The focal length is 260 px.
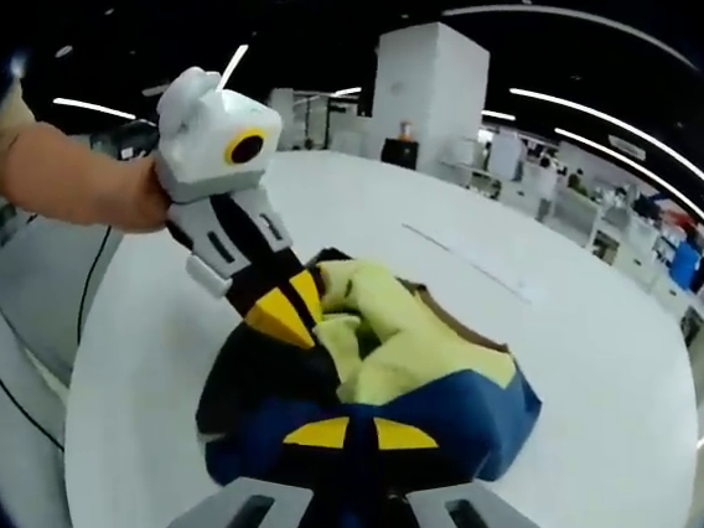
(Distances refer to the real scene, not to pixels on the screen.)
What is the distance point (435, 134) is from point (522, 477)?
9.986 feet

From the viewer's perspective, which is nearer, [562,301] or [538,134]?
[562,301]

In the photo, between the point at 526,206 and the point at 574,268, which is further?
the point at 526,206

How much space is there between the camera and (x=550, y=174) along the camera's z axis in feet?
5.596

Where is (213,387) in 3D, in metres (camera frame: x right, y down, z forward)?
(-0.099, 0.084, 0.152)

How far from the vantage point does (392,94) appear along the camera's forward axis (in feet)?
9.100

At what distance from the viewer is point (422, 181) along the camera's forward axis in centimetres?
101.0

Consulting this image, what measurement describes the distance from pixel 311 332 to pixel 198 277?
8.2cm

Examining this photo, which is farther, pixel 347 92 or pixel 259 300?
pixel 347 92

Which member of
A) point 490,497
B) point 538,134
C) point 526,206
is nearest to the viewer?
point 490,497

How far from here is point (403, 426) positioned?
0.090m

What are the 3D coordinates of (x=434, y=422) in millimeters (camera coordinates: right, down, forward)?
(41, 77, 108)

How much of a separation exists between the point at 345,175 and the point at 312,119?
5221 millimetres

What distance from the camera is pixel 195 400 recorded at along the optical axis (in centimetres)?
15.4

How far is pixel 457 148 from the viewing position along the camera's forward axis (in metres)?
2.379

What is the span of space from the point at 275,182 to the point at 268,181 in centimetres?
3.6

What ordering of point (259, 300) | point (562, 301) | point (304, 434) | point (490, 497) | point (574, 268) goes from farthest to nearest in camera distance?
point (574, 268) → point (562, 301) → point (259, 300) → point (304, 434) → point (490, 497)

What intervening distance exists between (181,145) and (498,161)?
8.375 feet

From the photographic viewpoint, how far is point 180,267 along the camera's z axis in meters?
0.322

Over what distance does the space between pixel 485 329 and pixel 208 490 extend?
0.293 metres

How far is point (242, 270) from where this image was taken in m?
0.153

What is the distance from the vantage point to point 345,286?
22.1cm

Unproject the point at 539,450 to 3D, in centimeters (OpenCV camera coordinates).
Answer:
(15.1, 14.0, 12.7)
